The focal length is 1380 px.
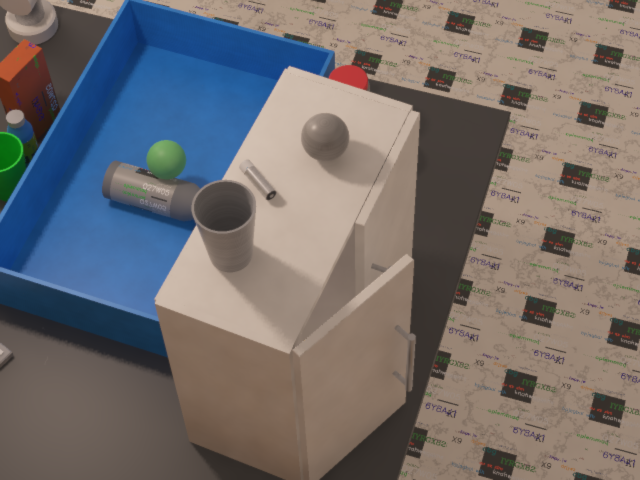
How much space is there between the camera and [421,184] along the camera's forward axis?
7.923ft

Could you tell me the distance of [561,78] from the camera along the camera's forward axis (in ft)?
11.799

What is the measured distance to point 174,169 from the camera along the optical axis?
7.603ft

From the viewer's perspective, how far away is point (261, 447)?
2.057 m

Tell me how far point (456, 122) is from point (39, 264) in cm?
77.7

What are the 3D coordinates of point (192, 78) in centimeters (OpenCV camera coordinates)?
(-23.5, -29.8, 255.2)

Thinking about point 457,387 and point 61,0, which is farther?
point 61,0

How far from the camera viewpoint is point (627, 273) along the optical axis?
3.275 m

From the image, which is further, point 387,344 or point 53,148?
point 53,148

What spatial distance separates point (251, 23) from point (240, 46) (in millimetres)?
1247

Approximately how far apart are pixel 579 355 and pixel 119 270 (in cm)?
126.5

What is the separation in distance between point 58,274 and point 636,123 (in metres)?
1.752

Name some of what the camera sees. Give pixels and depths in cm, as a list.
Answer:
- ball [166,159]: 230.8 cm

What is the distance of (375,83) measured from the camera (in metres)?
2.538

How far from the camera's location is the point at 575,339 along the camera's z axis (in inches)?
125.35

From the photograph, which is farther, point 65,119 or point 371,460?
point 65,119

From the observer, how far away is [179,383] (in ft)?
6.516

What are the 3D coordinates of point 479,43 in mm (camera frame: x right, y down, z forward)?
(423, -521, 3667)
